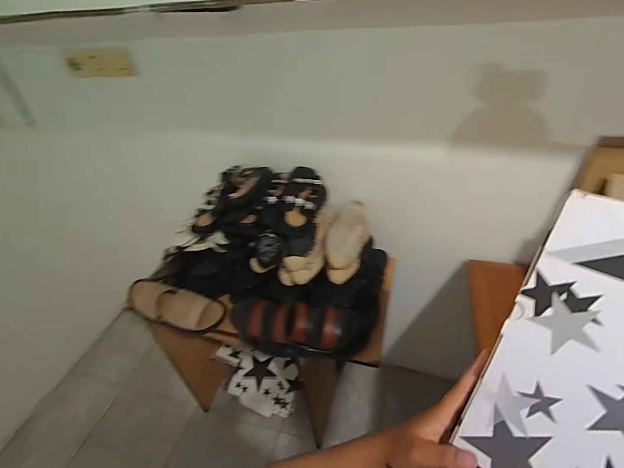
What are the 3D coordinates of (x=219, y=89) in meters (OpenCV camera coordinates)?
(-0.300, -0.469, 1.070)

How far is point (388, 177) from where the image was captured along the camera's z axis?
141.1cm

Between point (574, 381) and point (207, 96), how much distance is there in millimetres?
1103

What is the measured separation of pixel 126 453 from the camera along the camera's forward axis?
1.255 metres

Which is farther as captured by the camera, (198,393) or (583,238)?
(198,393)

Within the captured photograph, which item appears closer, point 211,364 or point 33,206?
point 33,206

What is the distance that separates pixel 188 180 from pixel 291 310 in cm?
56.5

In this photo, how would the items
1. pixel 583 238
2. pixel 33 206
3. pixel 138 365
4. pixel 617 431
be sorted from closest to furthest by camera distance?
pixel 617 431 < pixel 583 238 < pixel 33 206 < pixel 138 365

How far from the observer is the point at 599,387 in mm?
273

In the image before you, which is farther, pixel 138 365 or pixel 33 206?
pixel 138 365

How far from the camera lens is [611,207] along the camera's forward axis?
0.316m

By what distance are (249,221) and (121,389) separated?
113.6 cm

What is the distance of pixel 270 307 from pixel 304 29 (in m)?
0.944

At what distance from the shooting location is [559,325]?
30.1 cm

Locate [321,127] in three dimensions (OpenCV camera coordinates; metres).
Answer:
(0.038, -0.430, 1.336)

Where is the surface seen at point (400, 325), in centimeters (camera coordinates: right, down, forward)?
(35.5, 36.7, 132.5)

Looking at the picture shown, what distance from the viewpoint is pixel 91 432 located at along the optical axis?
1.319 m

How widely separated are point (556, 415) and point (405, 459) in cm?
13.6

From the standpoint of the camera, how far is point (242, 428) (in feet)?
4.290

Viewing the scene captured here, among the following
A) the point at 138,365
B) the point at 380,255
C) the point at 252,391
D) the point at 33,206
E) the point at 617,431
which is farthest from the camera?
the point at 138,365

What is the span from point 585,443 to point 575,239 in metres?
0.175

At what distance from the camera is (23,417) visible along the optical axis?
1268 millimetres

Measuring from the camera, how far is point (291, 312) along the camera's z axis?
0.792 meters
